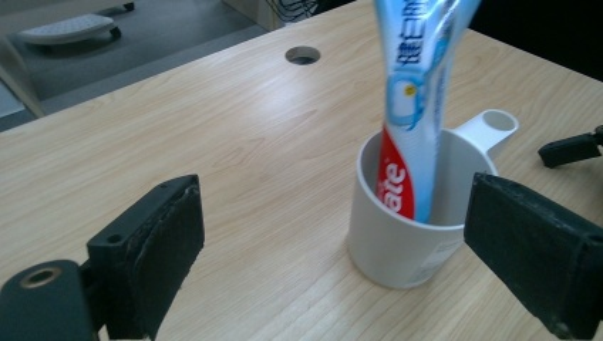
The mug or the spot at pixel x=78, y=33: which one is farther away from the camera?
spot at pixel x=78, y=33
